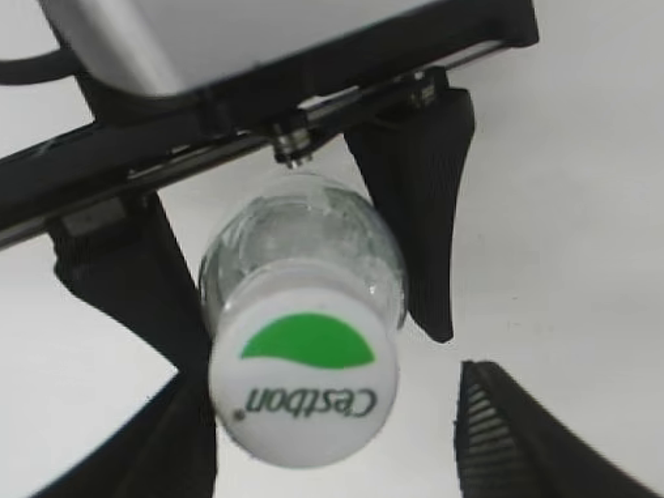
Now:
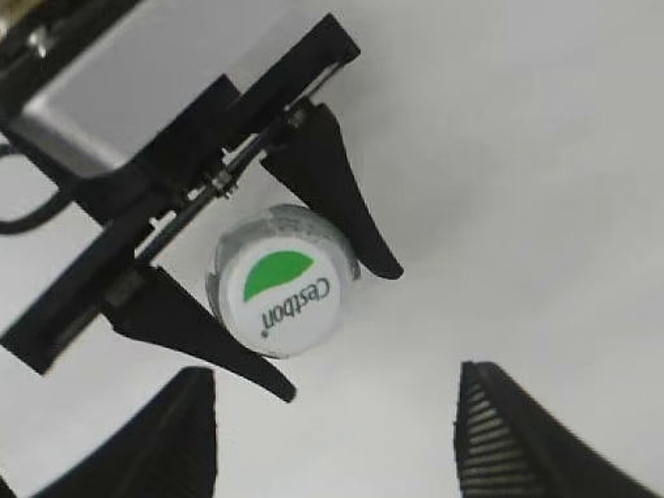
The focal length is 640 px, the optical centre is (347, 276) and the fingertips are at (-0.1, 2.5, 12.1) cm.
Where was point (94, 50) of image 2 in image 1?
out of view
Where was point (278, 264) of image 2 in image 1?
[317, 336]
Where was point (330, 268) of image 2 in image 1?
[390, 377]
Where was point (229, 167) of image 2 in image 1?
[308, 121]
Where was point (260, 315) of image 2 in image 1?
[250, 387]
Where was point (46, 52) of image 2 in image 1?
out of view
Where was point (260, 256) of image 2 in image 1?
[299, 311]
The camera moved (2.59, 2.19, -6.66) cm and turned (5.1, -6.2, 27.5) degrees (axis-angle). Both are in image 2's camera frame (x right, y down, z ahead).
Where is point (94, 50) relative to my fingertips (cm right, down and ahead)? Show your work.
Match in image 1: out of view, so can't triangulate
Estimated depth ~ 13.1 cm
Right of the camera = (x - centre x) * depth / focal length = (94 - 347) * 13.1 / 640 = -5.2 cm
Down from the camera = (y - centre y) * depth / focal length = (50 - 276) * 13.1 / 640 = -4.6 cm
Offset = (right, down, depth) - fingertips = (-5.2, -4.6, 13.1) - (-0.1, 2.5, 12.1) = (-5.1, -7.1, 1.0) cm
Is that point where the fingertips would close? no
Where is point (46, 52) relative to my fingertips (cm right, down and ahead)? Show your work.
Match in image 1: out of view, so can't triangulate
Estimated depth ~ 13.6 cm
Right of the camera = (x - centre x) * depth / focal length = (46 - 347) * 13.6 / 640 = -6.4 cm
Down from the camera = (y - centre y) * depth / focal length = (52 - 276) * 13.6 / 640 = -4.8 cm
Offset = (right, down, depth) - fingertips = (-6.4, -4.8, 13.6) - (-0.1, 2.5, 12.1) = (-6.3, -7.3, 1.5) cm
Is that point where the fingertips would close? no
